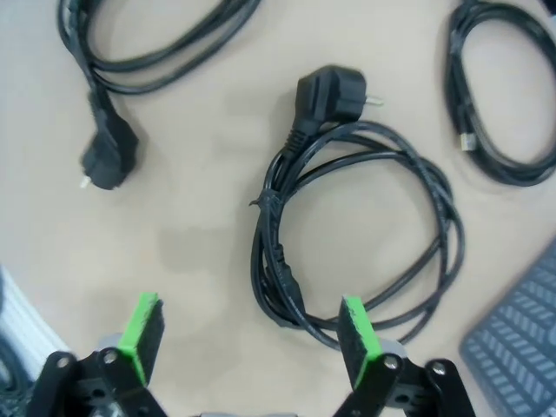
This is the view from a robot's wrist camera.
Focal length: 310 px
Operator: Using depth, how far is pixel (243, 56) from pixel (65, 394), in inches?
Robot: Estimated: 8.4 inches.
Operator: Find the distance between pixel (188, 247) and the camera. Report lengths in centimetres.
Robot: I'd say 22.4 centimetres.
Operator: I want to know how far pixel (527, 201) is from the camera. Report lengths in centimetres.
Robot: Depth: 22.2 centimetres.
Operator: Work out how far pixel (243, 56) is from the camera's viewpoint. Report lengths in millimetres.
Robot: It's 199 millimetres away.
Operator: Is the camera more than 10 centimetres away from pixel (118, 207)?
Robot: Yes
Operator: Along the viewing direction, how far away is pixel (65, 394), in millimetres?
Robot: Pixel (65, 394) sits about 68 millimetres away.
